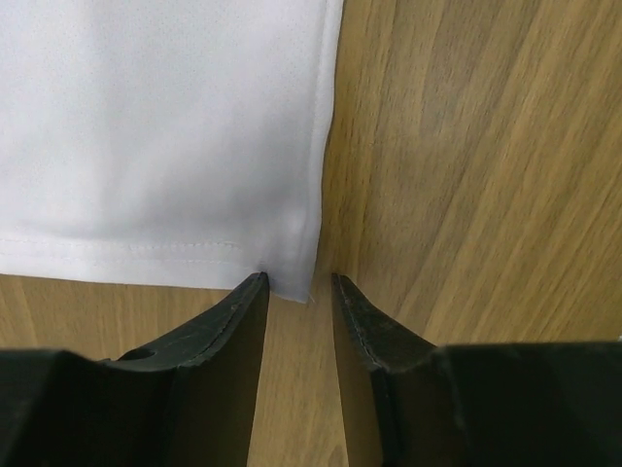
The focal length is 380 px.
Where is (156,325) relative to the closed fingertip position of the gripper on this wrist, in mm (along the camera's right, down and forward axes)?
(-65, 23, 21)

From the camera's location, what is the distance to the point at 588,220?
0.445ft

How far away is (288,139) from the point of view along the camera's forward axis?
127 mm

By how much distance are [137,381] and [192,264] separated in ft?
0.373

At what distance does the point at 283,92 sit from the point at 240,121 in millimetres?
17

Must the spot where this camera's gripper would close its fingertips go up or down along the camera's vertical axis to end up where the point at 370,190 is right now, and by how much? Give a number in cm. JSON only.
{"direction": "up", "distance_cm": 3.3}

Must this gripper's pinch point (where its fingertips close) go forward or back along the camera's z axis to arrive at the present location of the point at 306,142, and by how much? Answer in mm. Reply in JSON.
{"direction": "back", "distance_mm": 23}

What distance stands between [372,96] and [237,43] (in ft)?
0.144

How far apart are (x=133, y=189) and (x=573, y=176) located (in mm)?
155

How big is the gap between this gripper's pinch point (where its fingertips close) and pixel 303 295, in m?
0.011

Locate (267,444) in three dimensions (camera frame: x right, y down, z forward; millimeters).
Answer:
(-26, 115, 211)

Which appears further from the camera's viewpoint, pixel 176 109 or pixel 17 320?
pixel 17 320

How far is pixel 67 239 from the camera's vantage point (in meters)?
0.151

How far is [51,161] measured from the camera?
13.5cm

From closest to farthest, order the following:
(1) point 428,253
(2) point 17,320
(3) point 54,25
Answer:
1. (3) point 54,25
2. (1) point 428,253
3. (2) point 17,320

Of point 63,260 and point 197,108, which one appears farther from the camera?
point 63,260

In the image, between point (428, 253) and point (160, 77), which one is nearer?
point (160, 77)

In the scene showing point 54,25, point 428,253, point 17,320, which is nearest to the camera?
point 54,25

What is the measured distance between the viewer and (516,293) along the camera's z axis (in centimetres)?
15.3

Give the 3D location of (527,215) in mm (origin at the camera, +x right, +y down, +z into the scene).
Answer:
(77, -8, 136)

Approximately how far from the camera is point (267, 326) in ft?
0.552

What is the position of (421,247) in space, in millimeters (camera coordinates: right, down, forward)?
(41, 3, 144)

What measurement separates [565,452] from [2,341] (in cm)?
23.0

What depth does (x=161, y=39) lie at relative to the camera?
0.374 ft

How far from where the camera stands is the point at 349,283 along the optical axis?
0.417 feet

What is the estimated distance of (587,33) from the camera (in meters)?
0.108

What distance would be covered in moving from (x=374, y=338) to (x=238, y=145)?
80 millimetres
